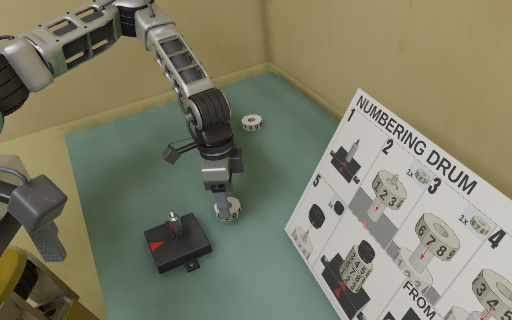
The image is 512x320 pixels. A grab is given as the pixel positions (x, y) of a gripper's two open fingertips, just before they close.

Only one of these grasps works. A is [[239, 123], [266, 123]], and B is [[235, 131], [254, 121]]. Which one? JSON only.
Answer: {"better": "A", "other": "finger_hits_object"}

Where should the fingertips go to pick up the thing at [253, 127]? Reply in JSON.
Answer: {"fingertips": [[238, 126], [266, 123]]}

